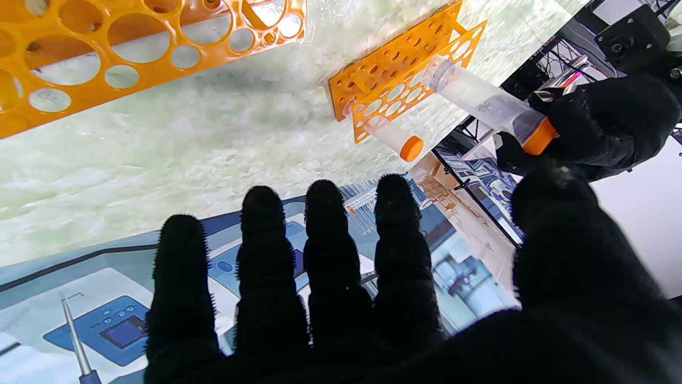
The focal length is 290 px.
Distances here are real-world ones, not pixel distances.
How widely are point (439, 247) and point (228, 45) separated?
1145 mm

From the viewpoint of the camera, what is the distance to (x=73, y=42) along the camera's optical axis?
174mm

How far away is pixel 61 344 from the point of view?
1.250ft

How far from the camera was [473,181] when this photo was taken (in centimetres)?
176.5

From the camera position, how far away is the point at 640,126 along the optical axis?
20.7cm

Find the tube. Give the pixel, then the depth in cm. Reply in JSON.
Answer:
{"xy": [484, 98], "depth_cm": 24.1}

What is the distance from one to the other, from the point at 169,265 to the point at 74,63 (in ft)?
0.596

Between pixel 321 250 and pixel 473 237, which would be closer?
pixel 321 250

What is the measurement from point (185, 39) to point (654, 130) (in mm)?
323

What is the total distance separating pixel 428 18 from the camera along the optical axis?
374 mm

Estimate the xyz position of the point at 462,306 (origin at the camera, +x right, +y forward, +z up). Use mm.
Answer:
(454, 1070, -420)

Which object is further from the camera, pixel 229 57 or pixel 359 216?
pixel 359 216

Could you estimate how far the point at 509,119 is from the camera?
0.761 ft

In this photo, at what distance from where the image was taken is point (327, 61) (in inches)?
13.17

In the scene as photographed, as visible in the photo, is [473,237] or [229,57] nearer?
[229,57]

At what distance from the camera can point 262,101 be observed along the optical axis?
326 millimetres

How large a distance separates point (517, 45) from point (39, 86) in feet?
2.613

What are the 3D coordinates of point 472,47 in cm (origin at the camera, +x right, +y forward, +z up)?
(18.4, 40.1, 20.1)
